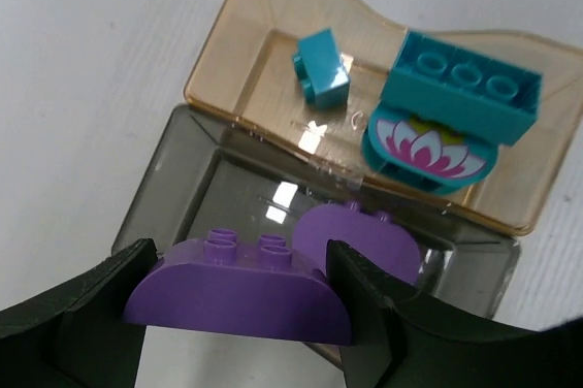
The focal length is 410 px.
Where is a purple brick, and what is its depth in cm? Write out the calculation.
Position in the image: (217, 284)
Edges: (150, 273), (335, 293)
Size in the image = √((335 - 150)² + (293 - 273)²) = 186 px
True size ≈ 4.6 cm
Distance from the camera = focal length · true size / size in the image = 410 · 4.6 / 186 = 10.1 cm
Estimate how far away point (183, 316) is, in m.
0.097
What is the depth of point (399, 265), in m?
0.192
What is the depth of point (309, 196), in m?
0.236
